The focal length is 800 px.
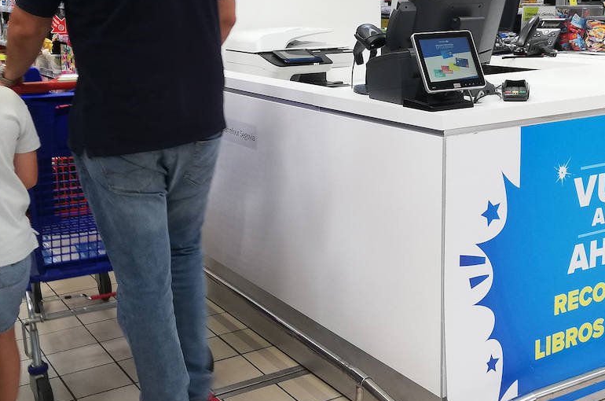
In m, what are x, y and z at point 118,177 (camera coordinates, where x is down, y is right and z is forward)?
(-0.06, -0.51, 2.19)

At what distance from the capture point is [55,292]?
3.91 m

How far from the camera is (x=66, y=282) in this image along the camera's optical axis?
4.08 m

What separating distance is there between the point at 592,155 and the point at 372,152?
0.70 metres

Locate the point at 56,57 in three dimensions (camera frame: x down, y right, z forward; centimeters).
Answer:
(-112, -191, 618)

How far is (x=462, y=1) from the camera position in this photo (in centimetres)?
270

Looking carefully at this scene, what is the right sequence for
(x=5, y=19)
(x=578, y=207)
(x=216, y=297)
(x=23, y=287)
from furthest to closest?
(x=5, y=19), (x=216, y=297), (x=578, y=207), (x=23, y=287)

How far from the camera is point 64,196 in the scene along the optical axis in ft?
9.10

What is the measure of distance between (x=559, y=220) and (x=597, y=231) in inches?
7.4

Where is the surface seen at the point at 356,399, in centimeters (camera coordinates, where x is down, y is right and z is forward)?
(63, 17, 256)

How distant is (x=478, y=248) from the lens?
2292mm

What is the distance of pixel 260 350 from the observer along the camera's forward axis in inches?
127

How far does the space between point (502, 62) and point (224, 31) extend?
175 centimetres

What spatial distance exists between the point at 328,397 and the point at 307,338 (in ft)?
0.71

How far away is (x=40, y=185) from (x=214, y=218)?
1.05 m

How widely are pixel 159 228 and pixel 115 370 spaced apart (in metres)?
1.02

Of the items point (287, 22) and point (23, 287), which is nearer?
point (23, 287)

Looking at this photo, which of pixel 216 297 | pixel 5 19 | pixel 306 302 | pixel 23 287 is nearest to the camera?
pixel 23 287

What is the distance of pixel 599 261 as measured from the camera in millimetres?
2586

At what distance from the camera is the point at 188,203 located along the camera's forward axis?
7.79ft

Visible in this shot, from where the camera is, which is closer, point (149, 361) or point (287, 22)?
point (149, 361)

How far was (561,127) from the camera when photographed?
2394 mm
